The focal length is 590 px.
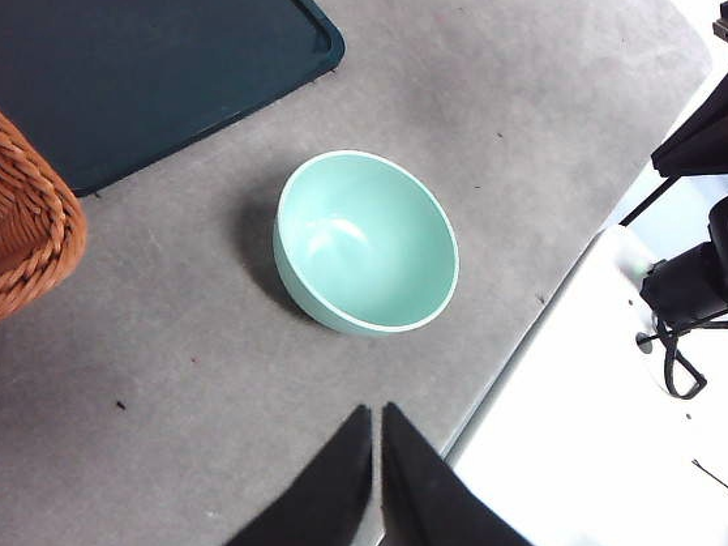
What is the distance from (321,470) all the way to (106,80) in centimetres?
35.5

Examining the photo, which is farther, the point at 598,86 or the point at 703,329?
the point at 598,86

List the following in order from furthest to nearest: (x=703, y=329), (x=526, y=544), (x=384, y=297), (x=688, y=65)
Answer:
(x=688, y=65), (x=703, y=329), (x=384, y=297), (x=526, y=544)

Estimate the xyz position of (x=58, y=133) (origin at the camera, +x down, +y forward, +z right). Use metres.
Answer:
(-0.080, 0.347, -0.175)

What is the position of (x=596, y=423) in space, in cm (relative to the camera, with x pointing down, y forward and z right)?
(11.5, 44.8, 17.7)

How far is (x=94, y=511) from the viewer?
283 mm

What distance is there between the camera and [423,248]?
1.309 ft

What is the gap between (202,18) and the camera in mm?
432

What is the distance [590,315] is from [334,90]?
0.28m

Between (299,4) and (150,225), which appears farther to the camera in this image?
(299,4)

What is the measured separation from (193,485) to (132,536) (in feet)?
0.12

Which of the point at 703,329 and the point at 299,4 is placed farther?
the point at 703,329

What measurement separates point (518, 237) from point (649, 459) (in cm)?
20.2

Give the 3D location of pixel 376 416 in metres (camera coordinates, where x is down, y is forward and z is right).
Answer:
(0.090, 0.371, 0.008)

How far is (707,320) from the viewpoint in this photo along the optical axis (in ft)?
1.62

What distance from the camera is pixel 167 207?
363mm

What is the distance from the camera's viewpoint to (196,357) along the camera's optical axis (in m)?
0.33

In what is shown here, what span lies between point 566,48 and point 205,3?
40.9 cm

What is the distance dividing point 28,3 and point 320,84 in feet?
0.65

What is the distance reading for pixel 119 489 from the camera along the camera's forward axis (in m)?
0.29

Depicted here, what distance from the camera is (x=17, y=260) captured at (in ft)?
0.86

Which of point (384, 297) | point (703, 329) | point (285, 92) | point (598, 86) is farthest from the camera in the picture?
point (598, 86)

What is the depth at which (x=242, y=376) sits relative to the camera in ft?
1.12
